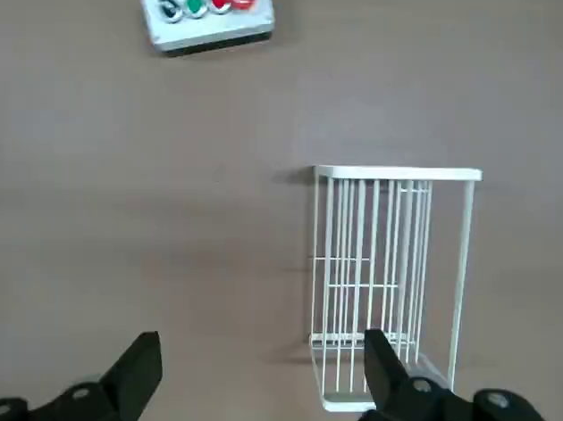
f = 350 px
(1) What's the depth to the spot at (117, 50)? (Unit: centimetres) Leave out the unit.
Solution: 53.8
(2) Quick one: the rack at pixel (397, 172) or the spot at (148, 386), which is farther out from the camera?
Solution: rack at pixel (397, 172)
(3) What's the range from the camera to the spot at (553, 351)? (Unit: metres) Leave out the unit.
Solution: 0.620
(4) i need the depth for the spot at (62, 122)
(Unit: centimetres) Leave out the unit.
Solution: 55.0
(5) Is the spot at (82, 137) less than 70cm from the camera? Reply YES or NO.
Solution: YES
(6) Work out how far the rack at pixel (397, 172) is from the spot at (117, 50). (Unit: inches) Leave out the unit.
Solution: 18.2
